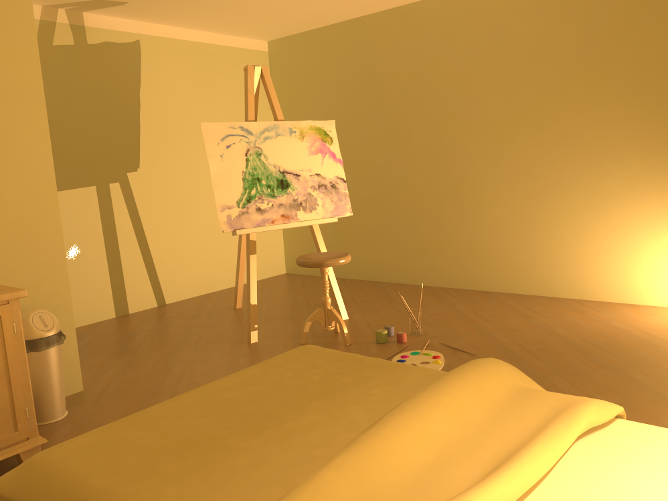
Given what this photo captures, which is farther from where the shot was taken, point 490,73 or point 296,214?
point 490,73

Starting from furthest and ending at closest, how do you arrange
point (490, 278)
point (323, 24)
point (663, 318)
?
point (323, 24), point (490, 278), point (663, 318)

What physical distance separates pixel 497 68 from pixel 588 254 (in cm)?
156

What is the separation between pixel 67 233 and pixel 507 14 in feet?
12.2

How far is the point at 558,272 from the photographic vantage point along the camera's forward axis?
14.7 ft

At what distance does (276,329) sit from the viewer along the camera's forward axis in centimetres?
417

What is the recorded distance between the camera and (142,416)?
5.67 ft

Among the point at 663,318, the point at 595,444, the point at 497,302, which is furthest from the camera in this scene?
the point at 497,302

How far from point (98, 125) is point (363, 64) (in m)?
2.32

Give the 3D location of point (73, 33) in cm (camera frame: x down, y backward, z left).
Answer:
(-165, -451, 198)

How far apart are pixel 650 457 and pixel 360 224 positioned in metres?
4.33

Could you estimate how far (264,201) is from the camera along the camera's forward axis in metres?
3.98

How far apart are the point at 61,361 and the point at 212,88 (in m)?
3.38

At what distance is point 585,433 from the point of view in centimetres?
153

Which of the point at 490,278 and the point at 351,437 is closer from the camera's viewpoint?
the point at 351,437

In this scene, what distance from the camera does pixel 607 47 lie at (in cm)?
404

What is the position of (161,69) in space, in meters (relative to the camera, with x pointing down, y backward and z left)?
(-1.56, -5.10, 1.48)

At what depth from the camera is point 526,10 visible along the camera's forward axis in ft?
14.3

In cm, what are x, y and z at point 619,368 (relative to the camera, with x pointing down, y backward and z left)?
(59, -300, -144)

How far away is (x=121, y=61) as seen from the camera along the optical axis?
4.81 m

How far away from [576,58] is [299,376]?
3358 mm

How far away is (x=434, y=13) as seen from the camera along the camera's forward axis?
4810mm
